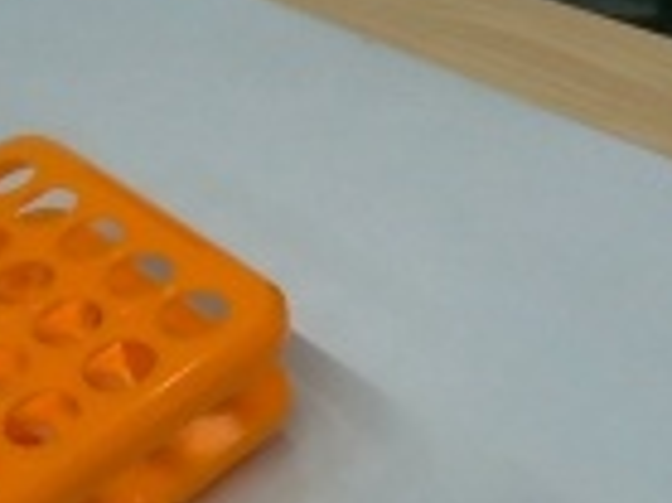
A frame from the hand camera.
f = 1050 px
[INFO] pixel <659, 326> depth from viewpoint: 30.5 cm
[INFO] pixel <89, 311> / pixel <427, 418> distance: 9.5 cm
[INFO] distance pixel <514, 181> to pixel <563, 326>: 7.0 cm
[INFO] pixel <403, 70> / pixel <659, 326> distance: 16.1 cm
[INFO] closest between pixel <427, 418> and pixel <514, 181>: pixel <427, 418>
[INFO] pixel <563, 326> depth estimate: 30.8 cm
